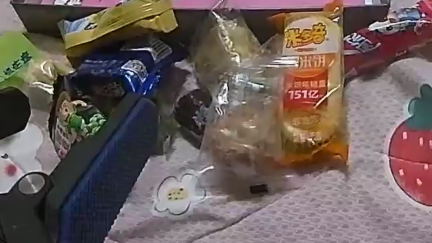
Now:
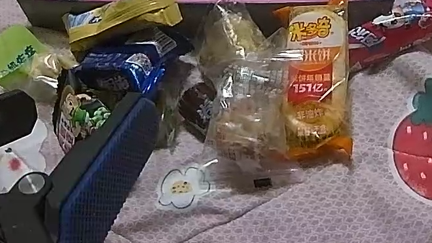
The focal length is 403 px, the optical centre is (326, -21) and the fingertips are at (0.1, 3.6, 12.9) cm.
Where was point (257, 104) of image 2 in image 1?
[252, 111]
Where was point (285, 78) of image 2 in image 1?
[280, 84]
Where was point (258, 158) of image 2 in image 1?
[253, 165]
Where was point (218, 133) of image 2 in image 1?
[213, 140]
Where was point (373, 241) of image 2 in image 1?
out of view
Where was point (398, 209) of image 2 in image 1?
[394, 215]
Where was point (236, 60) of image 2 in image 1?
[231, 67]
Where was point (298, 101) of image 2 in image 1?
[293, 107]
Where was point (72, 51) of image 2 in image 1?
[67, 57]
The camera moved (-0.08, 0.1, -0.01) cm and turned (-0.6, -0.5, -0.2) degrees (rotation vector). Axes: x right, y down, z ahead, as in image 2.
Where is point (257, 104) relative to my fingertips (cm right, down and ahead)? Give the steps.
In image 1: (252, 111)
Lens distortion: small
With the camera's turn undone = (252, 111) rotated by (0.6, 0.5, 0.2) degrees = (255, 106)
Shift in x = 255 - 257 = -2 px, too small to triangulate
Depth ≈ 19.9 cm
Right of the camera ≈ -3.5 cm
Down from the camera ≈ 6.4 cm
Offset = (right, down, depth) - fingertips = (-3.5, 6.4, 19.9) - (0.1, 3.6, 12.9) = (-3.6, 2.8, 7.0) cm
Would closing now pinch that exact spot? no
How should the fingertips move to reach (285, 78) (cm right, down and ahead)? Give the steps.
In image 1: (280, 84)
Lens distortion: small
With the camera's turn undone = (280, 84) rotated by (0.6, 0.5, 0.2) degrees = (283, 79)
Shift in x = 283 - 285 = -2 px, too small to triangulate
Depth ≈ 21.1 cm
Right of the camera = (x - centre x) * depth / focal length = (285 - 326) * 21.1 / 403 = -2.1 cm
Down from the camera = (y - centre y) * depth / focal length = (78 - (-21)) * 21.1 / 403 = 5.2 cm
Offset = (right, down, depth) - fingertips = (-2.1, 5.2, 21.1) - (0.1, 3.6, 12.9) = (-2.2, 1.6, 8.2) cm
Would closing now pinch that exact spot? no
